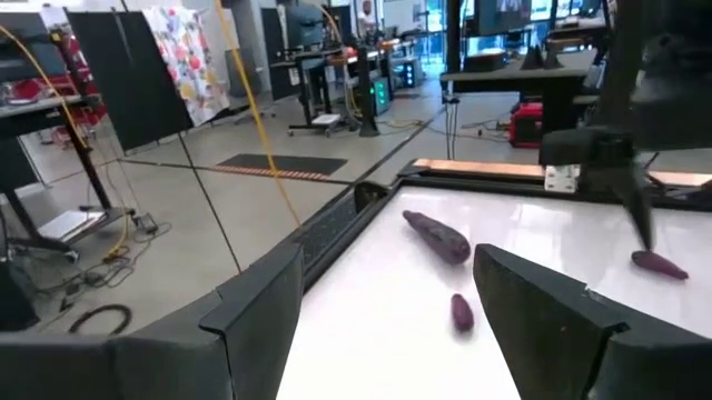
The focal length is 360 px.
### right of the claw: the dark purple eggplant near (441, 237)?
Yes

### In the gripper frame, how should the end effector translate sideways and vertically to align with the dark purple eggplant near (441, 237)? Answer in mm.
109 mm to the right and 172 mm down

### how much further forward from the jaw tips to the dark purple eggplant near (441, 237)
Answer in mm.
387 mm

